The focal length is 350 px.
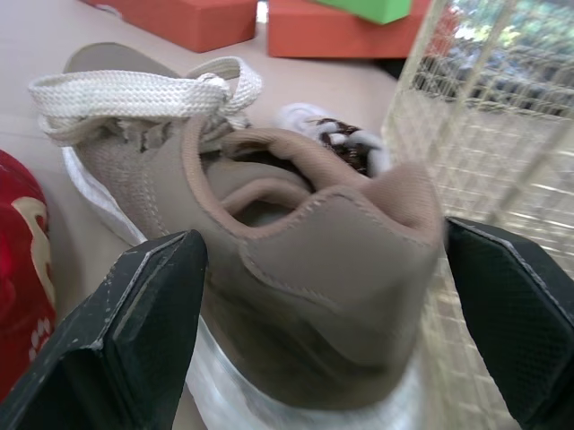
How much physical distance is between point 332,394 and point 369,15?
354mm

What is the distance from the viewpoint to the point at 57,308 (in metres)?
0.141

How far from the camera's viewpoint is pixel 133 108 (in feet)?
0.413

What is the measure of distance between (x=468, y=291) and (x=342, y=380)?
0.041 meters

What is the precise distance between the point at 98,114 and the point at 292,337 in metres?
0.108

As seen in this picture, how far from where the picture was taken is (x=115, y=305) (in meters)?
0.061

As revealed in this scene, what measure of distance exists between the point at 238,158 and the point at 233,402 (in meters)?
0.082

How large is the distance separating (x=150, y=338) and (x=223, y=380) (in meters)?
0.054

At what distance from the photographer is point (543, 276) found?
65mm

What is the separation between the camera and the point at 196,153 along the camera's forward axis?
0.110 meters

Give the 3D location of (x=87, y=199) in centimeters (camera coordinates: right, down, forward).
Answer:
(-9.6, -0.6, 16.6)

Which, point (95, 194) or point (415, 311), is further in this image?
point (95, 194)

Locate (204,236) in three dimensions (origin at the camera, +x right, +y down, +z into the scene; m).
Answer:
(-0.023, 0.006, 0.094)

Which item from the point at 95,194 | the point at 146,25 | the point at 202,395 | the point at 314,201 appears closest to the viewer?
the point at 314,201

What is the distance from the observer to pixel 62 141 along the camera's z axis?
144 mm

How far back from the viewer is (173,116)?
5.00 inches

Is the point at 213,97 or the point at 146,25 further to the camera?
the point at 146,25

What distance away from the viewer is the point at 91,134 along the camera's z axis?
0.145m

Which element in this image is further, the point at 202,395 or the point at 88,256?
the point at 88,256

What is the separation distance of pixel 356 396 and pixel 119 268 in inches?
2.87

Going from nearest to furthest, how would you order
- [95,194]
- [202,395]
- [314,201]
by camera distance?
[314,201], [202,395], [95,194]

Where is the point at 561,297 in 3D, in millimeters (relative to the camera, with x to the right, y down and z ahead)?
(47, 15, 60)

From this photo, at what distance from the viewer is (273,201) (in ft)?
0.372
